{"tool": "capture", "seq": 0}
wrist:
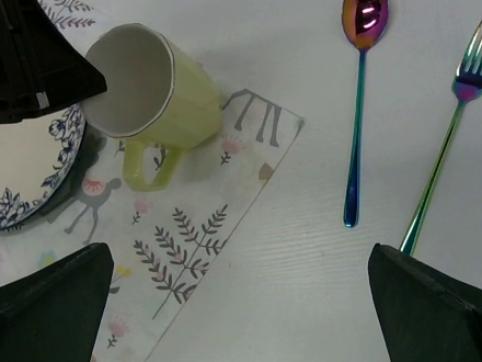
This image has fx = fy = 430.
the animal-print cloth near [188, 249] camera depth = 0.38 m
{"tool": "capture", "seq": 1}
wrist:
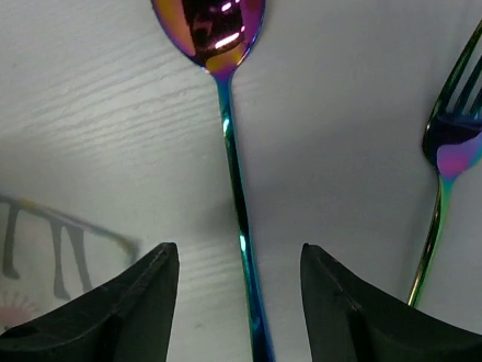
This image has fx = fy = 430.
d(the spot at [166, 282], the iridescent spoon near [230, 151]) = 0.06 m
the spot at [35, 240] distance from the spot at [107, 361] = 0.13 m
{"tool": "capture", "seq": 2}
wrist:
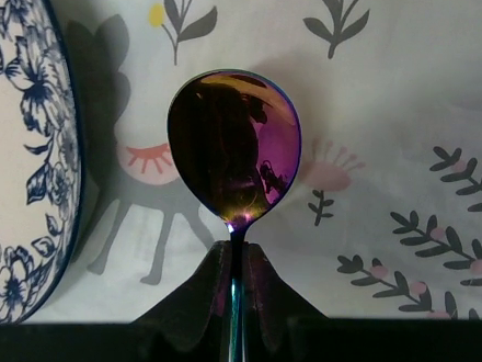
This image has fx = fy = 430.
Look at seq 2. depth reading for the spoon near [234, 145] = 0.13 m
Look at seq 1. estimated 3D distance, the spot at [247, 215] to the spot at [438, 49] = 0.09 m
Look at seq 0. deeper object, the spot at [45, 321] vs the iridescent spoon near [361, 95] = the iridescent spoon near [361, 95]
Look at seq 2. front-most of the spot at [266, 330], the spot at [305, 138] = the spot at [266, 330]
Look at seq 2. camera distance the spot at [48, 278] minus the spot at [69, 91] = 0.03 m
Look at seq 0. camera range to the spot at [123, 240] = 0.40 m
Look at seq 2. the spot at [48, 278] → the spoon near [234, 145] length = 0.10 m
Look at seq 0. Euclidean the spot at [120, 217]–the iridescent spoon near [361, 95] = 0.24 m
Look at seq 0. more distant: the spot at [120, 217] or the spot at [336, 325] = the spot at [120, 217]
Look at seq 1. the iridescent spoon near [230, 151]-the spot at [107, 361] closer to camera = the spot at [107, 361]
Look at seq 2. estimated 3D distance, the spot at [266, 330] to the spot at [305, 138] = 0.08 m
